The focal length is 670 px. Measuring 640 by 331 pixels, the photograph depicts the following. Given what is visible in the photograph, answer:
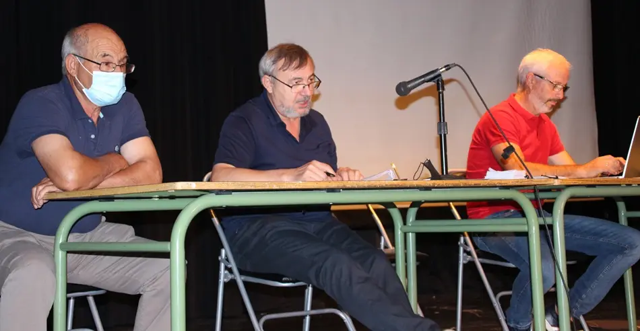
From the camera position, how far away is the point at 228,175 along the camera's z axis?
212cm

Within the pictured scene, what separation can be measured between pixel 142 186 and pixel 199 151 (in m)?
2.18

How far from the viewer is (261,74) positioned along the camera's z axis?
254cm

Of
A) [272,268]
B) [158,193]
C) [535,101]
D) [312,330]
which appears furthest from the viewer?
[312,330]

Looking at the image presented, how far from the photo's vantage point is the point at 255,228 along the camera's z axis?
2.11 meters

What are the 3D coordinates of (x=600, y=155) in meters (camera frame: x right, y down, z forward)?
(1.90, -0.07, 4.52)

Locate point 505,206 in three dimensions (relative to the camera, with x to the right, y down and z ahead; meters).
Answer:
(0.79, 0.17, 2.82)

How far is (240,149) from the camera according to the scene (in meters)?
2.25

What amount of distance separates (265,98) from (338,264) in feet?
2.87

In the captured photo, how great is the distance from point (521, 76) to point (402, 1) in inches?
48.4

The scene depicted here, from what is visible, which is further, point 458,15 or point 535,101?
point 458,15

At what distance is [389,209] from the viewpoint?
239 centimetres

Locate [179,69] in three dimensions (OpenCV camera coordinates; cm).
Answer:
(-77, -52, 363)

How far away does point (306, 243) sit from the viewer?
1.95 m

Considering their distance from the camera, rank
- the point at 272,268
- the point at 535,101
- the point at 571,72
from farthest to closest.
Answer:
the point at 571,72 → the point at 535,101 → the point at 272,268

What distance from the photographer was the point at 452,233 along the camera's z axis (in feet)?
14.5

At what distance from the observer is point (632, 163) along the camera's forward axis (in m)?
2.46

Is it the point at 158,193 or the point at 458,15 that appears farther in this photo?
the point at 458,15

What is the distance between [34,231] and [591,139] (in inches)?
143

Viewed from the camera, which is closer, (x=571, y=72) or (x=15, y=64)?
(x=15, y=64)

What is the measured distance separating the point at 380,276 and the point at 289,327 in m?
1.84

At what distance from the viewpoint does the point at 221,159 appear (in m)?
2.25

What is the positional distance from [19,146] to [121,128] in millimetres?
359
